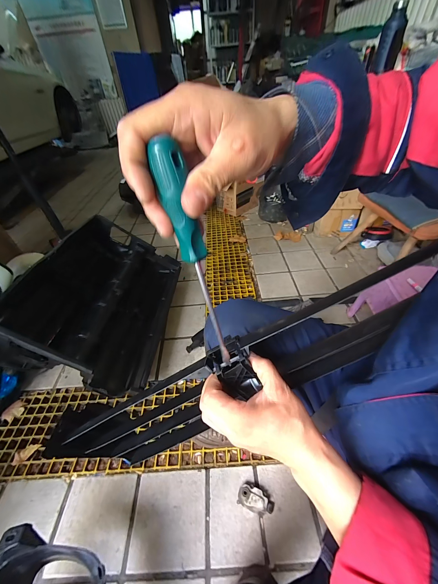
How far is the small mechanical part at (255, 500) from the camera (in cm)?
65.0
